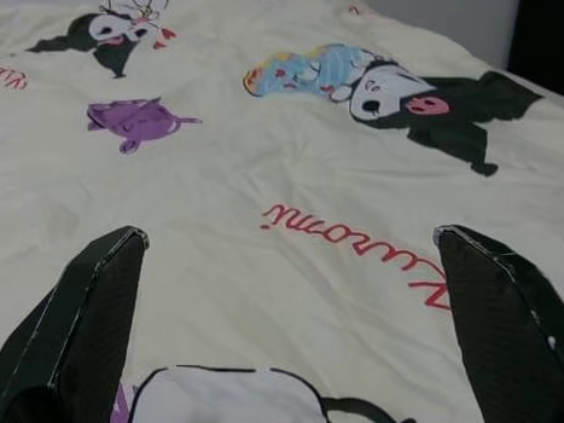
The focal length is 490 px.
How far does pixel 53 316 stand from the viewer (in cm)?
7.5

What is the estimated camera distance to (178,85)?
0.568 m

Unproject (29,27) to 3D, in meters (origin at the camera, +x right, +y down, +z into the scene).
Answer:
(-0.384, -0.280, 0.725)

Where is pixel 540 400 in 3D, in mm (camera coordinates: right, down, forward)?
(38, 28, 76)

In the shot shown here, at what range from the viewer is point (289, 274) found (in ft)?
0.992

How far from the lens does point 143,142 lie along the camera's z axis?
0.458 metres

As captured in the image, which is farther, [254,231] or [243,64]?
[243,64]

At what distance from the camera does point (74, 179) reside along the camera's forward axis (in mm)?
403

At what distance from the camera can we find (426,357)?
0.851 feet

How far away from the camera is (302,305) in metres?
0.283

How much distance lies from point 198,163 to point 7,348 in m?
0.357

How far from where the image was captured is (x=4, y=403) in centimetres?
6.3

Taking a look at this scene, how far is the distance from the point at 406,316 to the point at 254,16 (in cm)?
56.0

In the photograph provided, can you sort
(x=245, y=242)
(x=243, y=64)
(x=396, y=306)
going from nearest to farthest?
(x=396, y=306), (x=245, y=242), (x=243, y=64)

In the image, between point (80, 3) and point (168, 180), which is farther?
point (80, 3)

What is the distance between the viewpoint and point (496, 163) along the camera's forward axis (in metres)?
0.390

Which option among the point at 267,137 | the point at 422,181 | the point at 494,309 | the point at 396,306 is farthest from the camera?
the point at 267,137

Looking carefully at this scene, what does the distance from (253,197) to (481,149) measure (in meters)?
0.190

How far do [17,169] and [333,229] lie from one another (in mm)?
277

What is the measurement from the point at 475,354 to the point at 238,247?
0.238 m

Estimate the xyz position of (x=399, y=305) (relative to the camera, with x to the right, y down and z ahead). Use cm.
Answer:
(6.7, 5.3, 28.8)

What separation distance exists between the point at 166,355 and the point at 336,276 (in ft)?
0.364

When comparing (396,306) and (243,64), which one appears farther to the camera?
(243,64)
